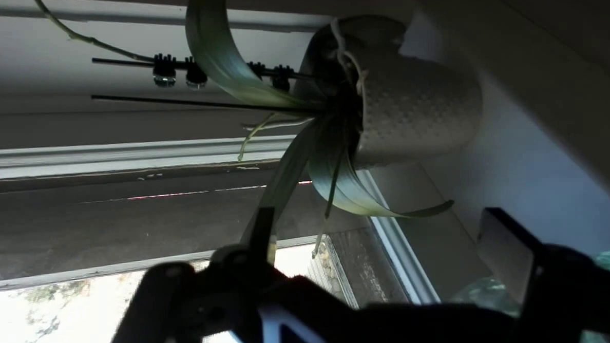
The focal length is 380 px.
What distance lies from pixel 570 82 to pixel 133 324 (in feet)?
1.158

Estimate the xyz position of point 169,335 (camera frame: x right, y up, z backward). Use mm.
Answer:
(-30, -37, -84)

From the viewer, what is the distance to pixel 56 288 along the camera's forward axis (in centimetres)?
25.2

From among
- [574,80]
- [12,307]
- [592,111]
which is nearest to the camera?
[12,307]

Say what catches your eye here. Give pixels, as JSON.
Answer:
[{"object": "bottle", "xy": [488, 294]}]

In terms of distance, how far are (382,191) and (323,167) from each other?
0.086 metres

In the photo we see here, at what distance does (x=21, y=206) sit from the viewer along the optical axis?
280 mm

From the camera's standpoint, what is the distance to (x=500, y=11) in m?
0.414

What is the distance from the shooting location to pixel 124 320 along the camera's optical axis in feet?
0.290

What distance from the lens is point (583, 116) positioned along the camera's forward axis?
26.2 cm

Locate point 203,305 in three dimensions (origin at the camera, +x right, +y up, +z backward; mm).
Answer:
(-30, -39, -110)

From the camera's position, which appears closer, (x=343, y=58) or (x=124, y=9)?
(x=343, y=58)

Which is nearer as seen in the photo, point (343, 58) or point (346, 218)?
point (343, 58)

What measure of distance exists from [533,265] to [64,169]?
31.5 cm

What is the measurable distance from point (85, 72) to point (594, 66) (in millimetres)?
457

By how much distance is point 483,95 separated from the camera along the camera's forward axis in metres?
0.278

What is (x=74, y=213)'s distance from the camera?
0.934 ft

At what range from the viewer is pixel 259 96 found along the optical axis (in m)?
0.235
